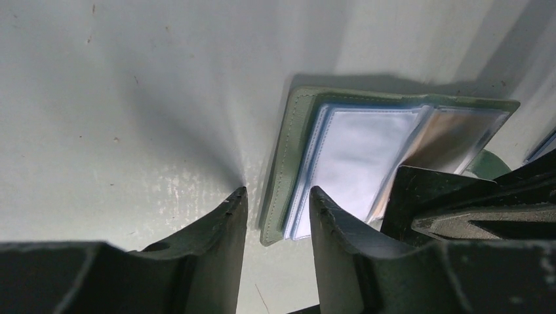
> Checking: how far is point (477, 20) from my camera right now in metres?
0.137 meters.
> What's the camera's distance to point (277, 263) in metres?
0.210 meters.
> Point (504, 101) or point (49, 229): which one is farther away from the camera?
Point (504, 101).
> Point (488, 218) — depth in metres?
0.163 meters.
